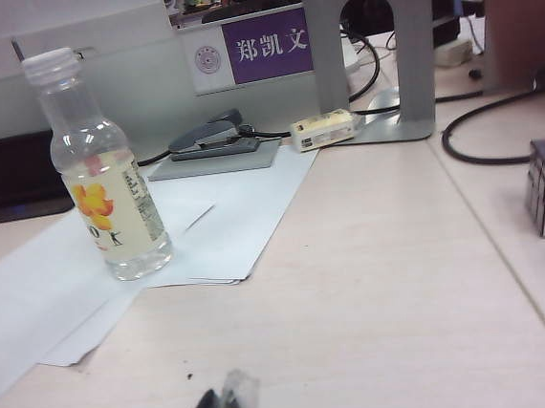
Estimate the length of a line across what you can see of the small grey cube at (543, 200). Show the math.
Real span ≈ 7.7 cm
Edges: (543, 139), (543, 237)
Span in pixels = 237 - 139 = 98 px
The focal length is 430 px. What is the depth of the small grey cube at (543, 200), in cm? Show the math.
Distance = focal length * real span / span in pixels = 430 * 7.7 / 98 = 33.8 cm
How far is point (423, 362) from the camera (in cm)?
26.4
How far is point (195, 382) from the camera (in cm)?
29.2
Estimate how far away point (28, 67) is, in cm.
32.7
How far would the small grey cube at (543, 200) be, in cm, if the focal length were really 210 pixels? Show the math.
Distance = focal length * real span / span in pixels = 210 * 7.7 / 98 = 16.5 cm
